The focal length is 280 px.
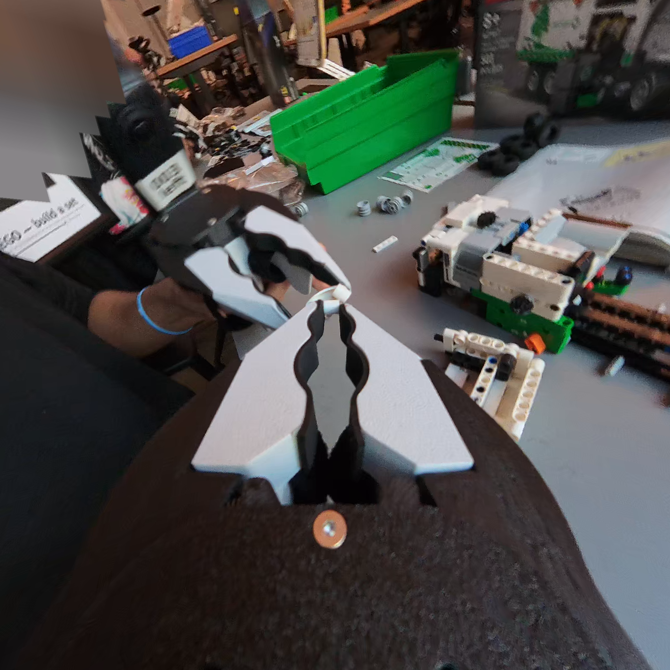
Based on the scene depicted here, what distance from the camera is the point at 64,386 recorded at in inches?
8.13

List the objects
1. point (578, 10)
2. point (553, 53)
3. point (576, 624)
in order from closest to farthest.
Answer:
point (576, 624) → point (578, 10) → point (553, 53)

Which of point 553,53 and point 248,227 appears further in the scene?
point 553,53

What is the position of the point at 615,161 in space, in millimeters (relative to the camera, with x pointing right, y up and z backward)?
(307, 190, -308)

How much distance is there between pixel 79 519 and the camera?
0.164m

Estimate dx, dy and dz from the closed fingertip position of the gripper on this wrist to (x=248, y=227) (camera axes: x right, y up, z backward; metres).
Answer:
(-0.061, 0.061, -0.048)

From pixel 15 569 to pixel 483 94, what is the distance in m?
0.694

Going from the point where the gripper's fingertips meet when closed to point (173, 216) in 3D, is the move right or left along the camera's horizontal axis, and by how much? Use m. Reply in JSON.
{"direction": "left", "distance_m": 0.122}

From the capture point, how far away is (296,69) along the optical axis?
2.904m

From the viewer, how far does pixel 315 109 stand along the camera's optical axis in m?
0.571

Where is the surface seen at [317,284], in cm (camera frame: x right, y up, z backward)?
(-1.9, 5.6, -31.7)

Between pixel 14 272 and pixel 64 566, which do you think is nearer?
pixel 64 566

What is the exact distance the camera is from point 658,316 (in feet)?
0.586

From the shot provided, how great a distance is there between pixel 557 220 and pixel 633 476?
165 mm

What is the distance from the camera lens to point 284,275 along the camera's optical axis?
0.231 metres

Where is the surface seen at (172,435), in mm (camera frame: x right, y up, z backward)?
(-41, -25, -70)

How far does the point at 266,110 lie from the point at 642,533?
169.9 centimetres

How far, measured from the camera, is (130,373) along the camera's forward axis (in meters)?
0.273

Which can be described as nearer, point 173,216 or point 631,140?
point 173,216

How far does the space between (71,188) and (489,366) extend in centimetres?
68.7

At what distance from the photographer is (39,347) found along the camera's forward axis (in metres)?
0.213

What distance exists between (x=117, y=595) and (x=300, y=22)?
143.4cm

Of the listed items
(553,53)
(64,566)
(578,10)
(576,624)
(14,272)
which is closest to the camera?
(576,624)

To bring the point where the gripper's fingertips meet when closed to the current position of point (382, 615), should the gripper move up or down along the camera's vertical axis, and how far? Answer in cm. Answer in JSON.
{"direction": "down", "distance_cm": 5.5}

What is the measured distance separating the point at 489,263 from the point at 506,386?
88 mm

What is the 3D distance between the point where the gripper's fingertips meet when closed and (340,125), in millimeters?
409

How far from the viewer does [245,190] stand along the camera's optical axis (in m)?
0.225
